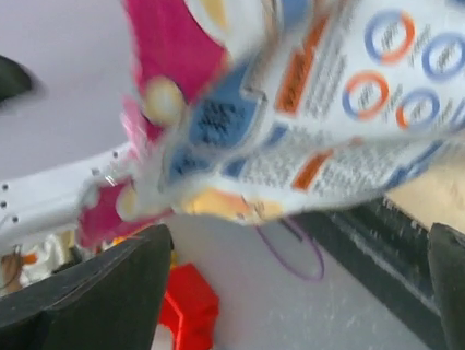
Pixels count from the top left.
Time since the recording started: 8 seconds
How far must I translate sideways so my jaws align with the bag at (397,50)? Looks like 49mm right.
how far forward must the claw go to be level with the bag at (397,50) Roughly 117mm ahead of the tips.
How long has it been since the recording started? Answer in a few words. 8 seconds
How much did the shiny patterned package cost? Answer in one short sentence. The photo can't tell us what it cost.
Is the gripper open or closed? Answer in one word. Open
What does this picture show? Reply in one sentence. A blurry close view of a shiny, crinkled package in white, blue and pink with orange and blue rings on it, above a grey surface with a red object and other items below, and dark gripper fingers at the edges.
